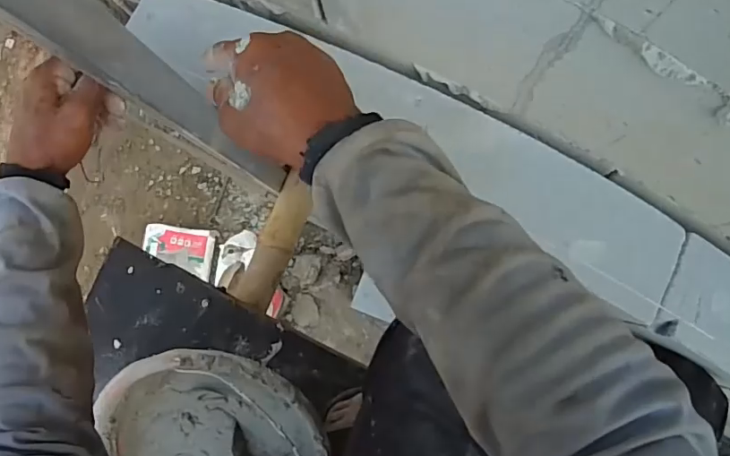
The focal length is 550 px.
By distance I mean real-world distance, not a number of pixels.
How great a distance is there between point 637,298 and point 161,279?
634 mm

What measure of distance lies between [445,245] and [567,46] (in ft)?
0.570

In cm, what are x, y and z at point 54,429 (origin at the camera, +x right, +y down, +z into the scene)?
(-19.0, 13.1, 29.1)

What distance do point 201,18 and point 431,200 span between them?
35.7cm

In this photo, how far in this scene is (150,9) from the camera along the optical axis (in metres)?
0.503

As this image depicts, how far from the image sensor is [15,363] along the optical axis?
0.292 m

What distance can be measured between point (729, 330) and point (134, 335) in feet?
2.547

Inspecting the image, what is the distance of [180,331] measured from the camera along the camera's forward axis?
763mm

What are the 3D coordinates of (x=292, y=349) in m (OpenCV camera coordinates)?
(-0.098, 0.171, 0.757)

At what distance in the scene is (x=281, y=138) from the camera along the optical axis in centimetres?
30.1

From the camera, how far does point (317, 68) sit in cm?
32.2

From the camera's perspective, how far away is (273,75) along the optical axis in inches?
11.73

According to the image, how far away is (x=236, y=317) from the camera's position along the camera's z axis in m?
0.764

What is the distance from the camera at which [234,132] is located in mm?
313

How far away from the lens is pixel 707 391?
483 millimetres

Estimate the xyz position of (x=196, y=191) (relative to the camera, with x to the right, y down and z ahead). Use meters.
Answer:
(-0.893, -0.195, 2.835)
